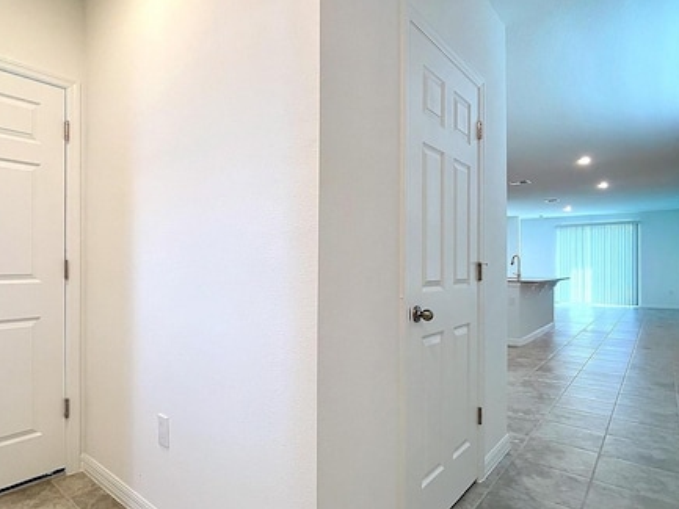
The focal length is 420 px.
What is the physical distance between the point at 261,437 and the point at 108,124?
170 cm

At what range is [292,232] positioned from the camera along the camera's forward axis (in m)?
1.22

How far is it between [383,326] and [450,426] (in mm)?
777

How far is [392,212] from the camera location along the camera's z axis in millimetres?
1488

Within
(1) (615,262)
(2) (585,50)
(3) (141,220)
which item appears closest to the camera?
(3) (141,220)

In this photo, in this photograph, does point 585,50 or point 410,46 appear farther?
point 585,50

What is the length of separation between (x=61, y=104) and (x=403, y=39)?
1815 mm

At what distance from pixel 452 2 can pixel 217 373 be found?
1.90 m

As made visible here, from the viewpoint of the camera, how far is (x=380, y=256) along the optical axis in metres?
1.43

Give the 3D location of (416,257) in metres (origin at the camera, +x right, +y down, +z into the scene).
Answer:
(0.28, 0.01, 1.61)

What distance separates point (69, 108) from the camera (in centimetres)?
217

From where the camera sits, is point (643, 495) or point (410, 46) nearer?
point (410, 46)

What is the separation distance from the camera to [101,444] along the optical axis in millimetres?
2061

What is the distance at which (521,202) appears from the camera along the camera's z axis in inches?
378

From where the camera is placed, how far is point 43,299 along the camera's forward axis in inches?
80.9

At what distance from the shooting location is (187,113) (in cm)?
159

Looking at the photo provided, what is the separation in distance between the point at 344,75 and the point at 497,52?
1619mm

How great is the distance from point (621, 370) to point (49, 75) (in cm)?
555

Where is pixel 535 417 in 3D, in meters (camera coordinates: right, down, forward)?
(1.42, 1.19, 3.14)

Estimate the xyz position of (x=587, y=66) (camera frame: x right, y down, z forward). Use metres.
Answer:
(1.78, -1.36, 3.18)

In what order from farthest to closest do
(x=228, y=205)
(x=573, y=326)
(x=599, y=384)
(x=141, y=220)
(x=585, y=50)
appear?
1. (x=573, y=326)
2. (x=599, y=384)
3. (x=585, y=50)
4. (x=141, y=220)
5. (x=228, y=205)

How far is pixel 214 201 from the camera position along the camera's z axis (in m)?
1.46

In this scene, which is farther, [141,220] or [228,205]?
[141,220]
